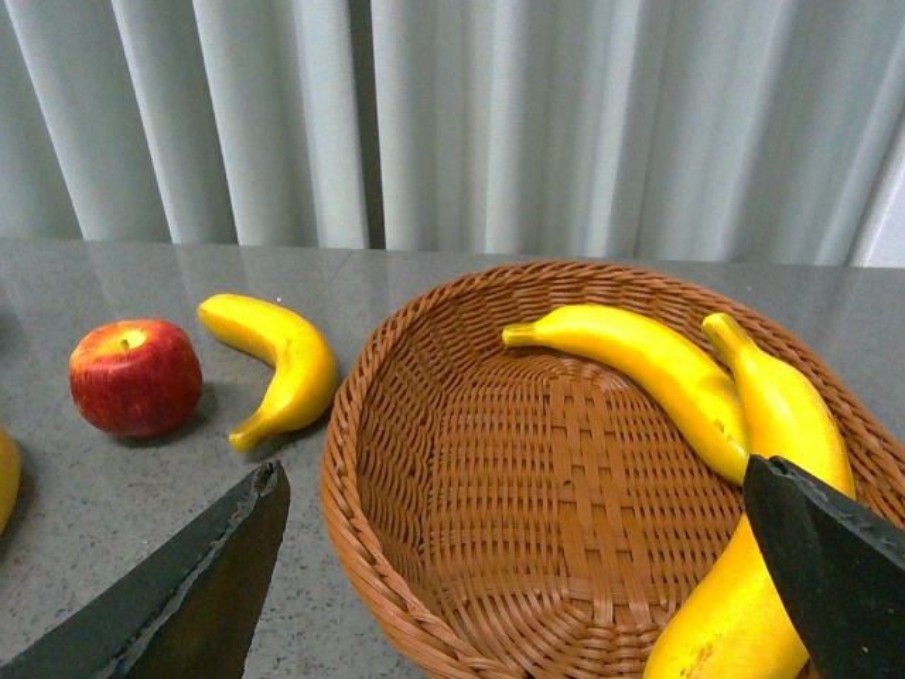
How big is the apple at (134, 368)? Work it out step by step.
True size: about 7.3 cm
Endpoints: (128, 319), (143, 437)
Size in pixels = sqrt((143 - 128)^2 + (437 - 319)^2) = 119 px
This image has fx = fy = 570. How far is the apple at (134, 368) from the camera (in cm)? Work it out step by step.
Depth = focal length * true size / size in pixels = 570 * 7.3 / 119 = 35.0 cm
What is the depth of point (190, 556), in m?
0.073
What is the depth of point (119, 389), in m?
0.315
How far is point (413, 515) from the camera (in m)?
0.274
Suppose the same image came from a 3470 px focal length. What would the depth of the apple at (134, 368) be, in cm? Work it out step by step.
Depth = focal length * true size / size in pixels = 3470 * 7.3 / 119 = 212.9 cm
